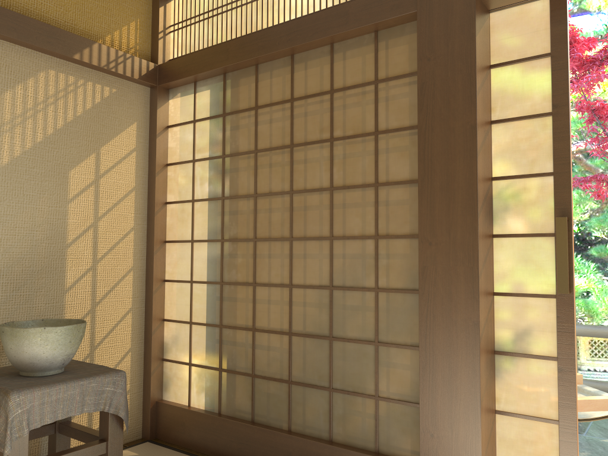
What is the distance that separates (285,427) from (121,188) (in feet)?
5.60

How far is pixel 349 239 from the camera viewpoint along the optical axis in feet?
8.50

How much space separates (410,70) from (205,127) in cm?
136

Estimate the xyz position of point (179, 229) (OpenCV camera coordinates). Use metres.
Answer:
(-0.79, 0.01, 3.33)

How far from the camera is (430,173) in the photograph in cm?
226

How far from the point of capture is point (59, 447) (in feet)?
8.67

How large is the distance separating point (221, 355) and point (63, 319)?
35.1 inches

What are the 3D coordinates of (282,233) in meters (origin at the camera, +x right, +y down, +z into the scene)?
(-0.11, 0.03, 2.84)

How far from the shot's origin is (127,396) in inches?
127

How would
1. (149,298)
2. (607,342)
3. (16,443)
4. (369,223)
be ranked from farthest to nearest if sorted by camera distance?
(607,342), (149,298), (369,223), (16,443)

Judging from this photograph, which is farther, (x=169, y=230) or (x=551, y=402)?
(x=169, y=230)

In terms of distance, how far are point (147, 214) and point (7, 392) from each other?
1510mm

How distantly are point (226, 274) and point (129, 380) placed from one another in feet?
3.04

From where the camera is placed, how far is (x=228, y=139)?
3.11 metres

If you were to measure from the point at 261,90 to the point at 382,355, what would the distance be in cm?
159

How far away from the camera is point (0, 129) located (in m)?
2.66

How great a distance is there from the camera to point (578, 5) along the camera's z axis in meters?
7.62

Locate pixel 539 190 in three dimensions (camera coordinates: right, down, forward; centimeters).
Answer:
(98, -15, 219)

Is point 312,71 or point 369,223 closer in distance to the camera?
point 369,223

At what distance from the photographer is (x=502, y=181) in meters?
2.28

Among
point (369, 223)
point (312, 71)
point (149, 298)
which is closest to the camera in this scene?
point (369, 223)

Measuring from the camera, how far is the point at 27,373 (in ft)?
7.57

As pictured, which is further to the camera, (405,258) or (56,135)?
(56,135)
